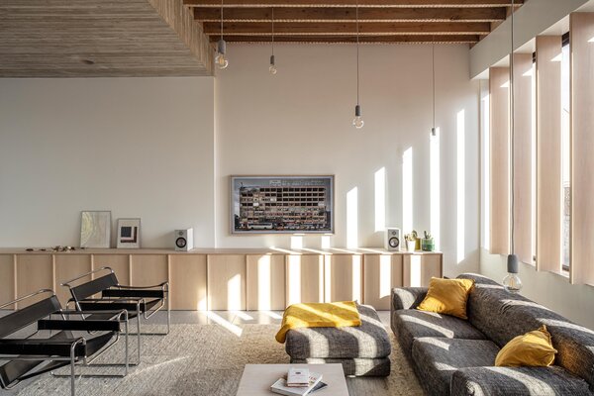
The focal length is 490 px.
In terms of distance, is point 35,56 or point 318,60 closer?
point 35,56

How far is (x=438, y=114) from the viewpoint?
22.8ft

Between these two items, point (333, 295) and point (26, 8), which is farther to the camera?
point (333, 295)

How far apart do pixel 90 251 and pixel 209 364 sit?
2878 mm

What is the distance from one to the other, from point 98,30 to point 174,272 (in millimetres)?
3104

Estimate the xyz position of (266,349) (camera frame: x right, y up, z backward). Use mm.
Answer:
(-299, -1503, -4863)

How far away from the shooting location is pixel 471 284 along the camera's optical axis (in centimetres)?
483

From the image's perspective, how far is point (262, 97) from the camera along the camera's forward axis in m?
6.90

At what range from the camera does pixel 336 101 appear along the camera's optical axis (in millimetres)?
6914

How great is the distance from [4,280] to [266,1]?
488 centimetres

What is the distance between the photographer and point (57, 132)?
22.6 ft

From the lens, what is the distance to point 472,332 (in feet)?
14.0

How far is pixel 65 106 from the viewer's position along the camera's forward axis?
6859 millimetres

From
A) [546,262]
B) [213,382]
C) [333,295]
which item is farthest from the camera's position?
[333,295]

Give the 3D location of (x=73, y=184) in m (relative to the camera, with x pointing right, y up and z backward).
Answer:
(-3.13, 0.19, -6.89)

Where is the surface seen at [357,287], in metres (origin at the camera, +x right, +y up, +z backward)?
(0.79, -1.16, -6.37)

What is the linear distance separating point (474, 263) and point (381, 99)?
8.75 ft

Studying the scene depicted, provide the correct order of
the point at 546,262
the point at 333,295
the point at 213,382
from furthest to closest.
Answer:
the point at 333,295
the point at 546,262
the point at 213,382

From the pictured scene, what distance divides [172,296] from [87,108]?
9.44 ft

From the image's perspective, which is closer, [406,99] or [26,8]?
[26,8]

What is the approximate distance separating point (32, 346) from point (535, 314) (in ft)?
11.8

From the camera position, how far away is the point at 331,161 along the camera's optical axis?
272 inches

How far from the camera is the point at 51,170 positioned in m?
6.89
